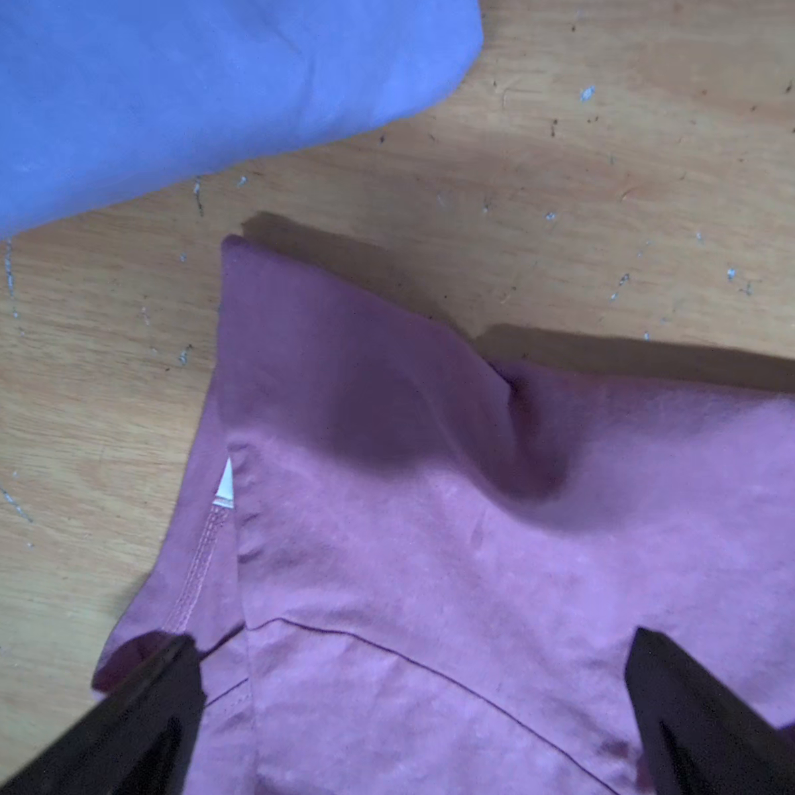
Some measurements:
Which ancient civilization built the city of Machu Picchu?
The Inca
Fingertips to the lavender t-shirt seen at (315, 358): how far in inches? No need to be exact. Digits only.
4
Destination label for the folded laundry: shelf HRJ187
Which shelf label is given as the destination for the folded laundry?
HRJ187
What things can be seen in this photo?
A purple garment, part of a blue item that looks like fabric, a wooden surface and two dark gripper fingers.
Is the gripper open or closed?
Open
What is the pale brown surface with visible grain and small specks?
A wooden surface, likely a tabletop
